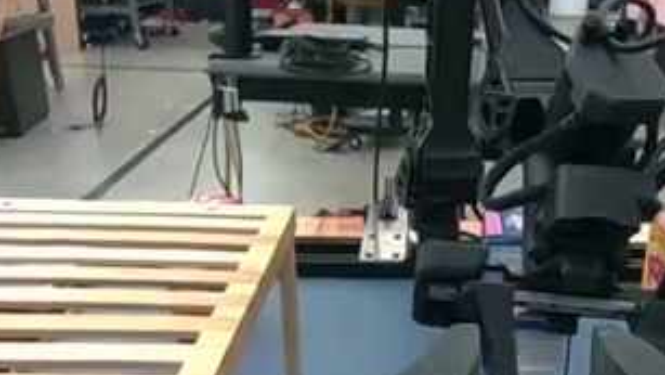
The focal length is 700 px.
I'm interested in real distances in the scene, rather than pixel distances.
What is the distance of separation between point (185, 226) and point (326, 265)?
0.314 metres

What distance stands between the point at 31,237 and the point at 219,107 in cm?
80.7

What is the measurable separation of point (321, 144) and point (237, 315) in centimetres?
337.7

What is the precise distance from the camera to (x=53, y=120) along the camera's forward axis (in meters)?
4.345

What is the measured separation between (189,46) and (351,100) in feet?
16.249

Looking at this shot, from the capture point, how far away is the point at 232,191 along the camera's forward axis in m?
1.452

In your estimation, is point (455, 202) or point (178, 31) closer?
point (455, 202)

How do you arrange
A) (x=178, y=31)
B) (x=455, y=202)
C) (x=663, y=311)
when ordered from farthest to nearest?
(x=178, y=31)
(x=455, y=202)
(x=663, y=311)

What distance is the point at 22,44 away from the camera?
13.548 feet

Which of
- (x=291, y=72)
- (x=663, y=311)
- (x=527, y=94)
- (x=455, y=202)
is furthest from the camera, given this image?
(x=291, y=72)

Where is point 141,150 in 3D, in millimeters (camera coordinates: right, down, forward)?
(-939, -180, 3847)

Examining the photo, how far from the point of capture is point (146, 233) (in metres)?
0.488

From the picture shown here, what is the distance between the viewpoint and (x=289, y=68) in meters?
1.179

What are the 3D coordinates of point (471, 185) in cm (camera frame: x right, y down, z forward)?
(14.6, -0.3, 72.6)

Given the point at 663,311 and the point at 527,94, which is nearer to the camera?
the point at 663,311

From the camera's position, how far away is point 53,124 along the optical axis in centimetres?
425.6

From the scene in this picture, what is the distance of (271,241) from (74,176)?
3.215m

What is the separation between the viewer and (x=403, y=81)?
3.684 ft

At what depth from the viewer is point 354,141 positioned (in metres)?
3.763

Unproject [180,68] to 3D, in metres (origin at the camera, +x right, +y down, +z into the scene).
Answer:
(-1.042, -0.843, 5.383)

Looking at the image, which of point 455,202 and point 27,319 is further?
point 455,202

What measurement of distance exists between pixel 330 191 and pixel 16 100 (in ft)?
6.262

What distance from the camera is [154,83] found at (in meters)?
5.095
